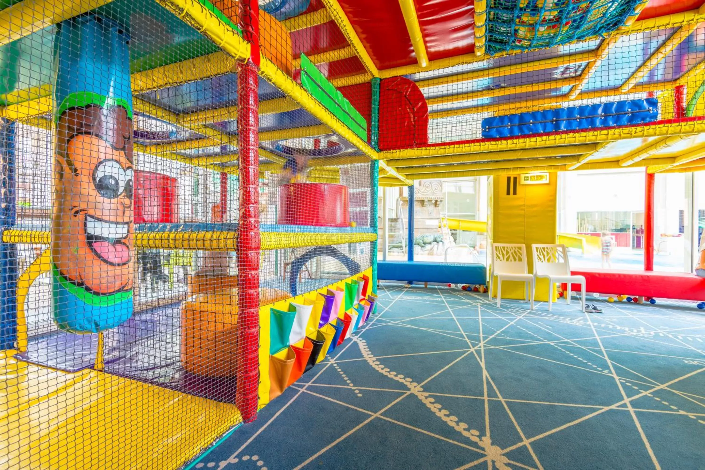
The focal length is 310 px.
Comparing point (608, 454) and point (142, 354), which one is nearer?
point (608, 454)

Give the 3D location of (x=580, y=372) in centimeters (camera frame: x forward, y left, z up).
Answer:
(241, -179, -108)

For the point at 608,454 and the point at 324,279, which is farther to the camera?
the point at 324,279

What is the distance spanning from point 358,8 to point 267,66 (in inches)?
62.7

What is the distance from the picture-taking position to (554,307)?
4.61 m

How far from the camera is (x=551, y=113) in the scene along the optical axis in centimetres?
305

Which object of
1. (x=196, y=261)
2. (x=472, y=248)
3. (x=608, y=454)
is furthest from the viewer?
(x=472, y=248)

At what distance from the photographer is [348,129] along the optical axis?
9.14 feet

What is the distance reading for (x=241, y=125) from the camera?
1.58 metres

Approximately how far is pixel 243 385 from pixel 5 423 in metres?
1.14

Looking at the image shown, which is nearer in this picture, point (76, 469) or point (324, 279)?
point (76, 469)

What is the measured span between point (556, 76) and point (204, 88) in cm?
431

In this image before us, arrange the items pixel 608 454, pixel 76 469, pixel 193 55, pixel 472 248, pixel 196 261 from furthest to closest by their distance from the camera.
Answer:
pixel 472 248 > pixel 196 261 > pixel 193 55 > pixel 608 454 > pixel 76 469

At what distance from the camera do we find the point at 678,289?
4.66 meters

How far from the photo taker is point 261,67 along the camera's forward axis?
1634mm

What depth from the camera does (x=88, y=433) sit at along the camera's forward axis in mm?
1424

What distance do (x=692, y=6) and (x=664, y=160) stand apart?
2.12 metres

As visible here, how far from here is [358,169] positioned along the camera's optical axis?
393 cm

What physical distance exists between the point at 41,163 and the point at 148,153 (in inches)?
52.1

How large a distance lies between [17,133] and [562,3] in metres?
4.52

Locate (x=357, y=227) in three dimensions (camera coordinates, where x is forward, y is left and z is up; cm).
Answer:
(328, -5, 8)

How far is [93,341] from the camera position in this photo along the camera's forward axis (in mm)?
2984

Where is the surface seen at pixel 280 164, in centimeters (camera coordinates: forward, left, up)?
(358, 84, 82)
